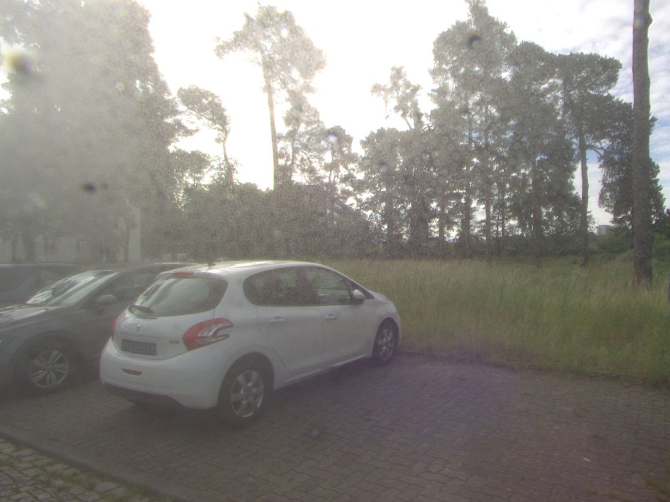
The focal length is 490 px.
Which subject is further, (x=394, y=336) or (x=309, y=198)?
(x=309, y=198)

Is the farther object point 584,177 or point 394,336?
point 584,177

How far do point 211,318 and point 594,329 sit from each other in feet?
18.9

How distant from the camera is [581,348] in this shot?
630cm

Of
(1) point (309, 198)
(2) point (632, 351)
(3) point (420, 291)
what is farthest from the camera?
(1) point (309, 198)

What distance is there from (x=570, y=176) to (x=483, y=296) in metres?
33.9

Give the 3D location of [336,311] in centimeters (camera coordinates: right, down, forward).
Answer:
(3, 67, 571)

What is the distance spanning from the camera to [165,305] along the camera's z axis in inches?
185

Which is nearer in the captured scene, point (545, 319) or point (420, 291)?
point (545, 319)

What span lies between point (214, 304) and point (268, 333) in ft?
1.94

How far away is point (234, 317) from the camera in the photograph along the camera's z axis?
4.57m

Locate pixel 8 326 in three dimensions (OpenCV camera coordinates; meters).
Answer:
(-3.63, 0.82, 5.87)

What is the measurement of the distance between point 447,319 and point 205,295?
5476 millimetres

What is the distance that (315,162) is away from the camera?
62.2m

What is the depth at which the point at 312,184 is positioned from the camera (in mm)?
65287

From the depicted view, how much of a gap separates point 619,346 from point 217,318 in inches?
224

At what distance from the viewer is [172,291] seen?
537cm

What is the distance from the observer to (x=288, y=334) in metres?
5.03

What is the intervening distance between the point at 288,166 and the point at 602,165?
36.8 m

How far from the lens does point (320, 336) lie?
5.44 metres

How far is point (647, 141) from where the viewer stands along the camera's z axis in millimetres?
12898

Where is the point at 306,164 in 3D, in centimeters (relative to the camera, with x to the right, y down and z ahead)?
(-344, -1050, 6189)

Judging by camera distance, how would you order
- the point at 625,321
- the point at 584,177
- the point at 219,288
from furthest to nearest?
the point at 584,177 → the point at 625,321 → the point at 219,288
